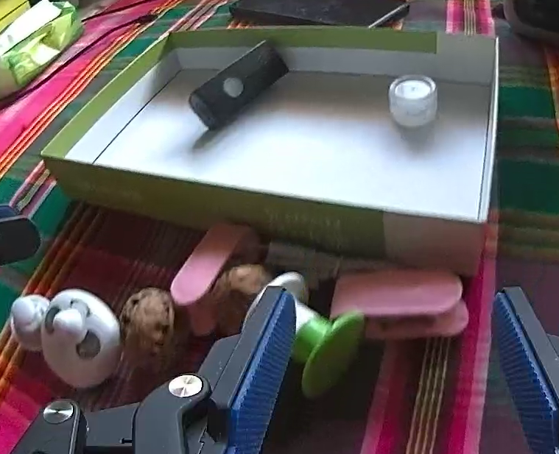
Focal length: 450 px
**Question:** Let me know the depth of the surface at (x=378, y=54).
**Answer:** 270 mm

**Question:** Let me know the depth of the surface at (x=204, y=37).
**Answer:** 312 mm

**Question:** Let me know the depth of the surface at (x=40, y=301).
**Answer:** 195 mm

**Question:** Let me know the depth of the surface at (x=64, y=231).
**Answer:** 251 mm

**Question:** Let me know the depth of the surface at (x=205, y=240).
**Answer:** 192 mm

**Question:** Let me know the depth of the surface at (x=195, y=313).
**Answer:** 172 mm

